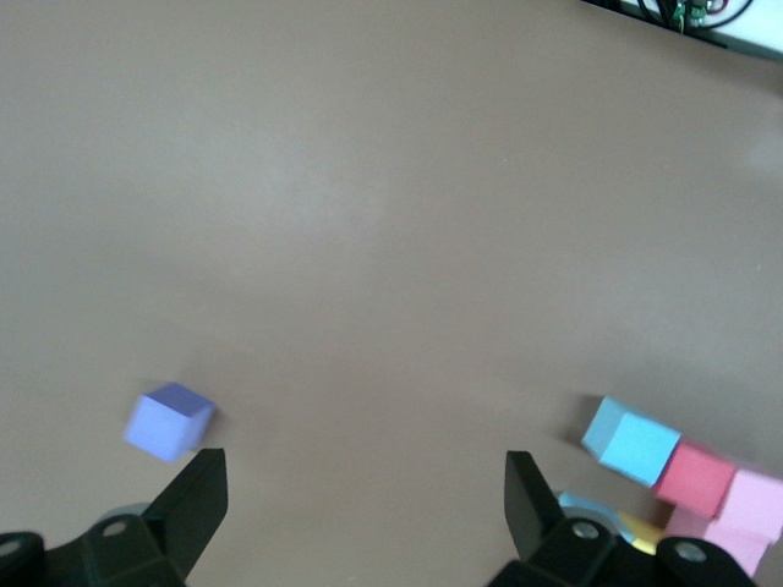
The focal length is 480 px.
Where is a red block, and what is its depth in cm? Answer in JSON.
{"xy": [694, 482], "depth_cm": 47.5}
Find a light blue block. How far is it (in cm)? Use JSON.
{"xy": [578, 506], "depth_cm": 52.8}
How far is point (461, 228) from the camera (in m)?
0.542
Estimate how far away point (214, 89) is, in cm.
55.9
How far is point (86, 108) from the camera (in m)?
0.575
